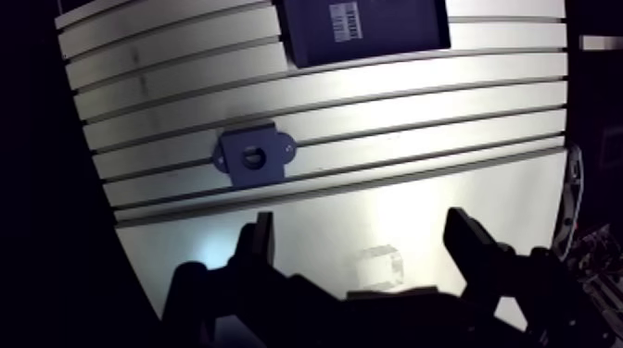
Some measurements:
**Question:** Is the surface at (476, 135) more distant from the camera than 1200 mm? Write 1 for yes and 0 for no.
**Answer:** 0

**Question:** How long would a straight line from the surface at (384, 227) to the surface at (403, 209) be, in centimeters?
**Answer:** A straight line from the surface at (384, 227) to the surface at (403, 209) would be 4.2 cm long.

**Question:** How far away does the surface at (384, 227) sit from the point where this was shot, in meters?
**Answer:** In this image, the depth of the surface at (384, 227) is roughly 0.544 m.

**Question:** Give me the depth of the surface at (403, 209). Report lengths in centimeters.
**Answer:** From where the picture was taken, the surface at (403, 209) is about 53.3 cm away.

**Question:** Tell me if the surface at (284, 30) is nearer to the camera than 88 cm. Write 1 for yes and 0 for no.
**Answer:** 1

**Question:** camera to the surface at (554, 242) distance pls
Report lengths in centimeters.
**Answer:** The surface at (554, 242) is at a depth of 57.8 cm.

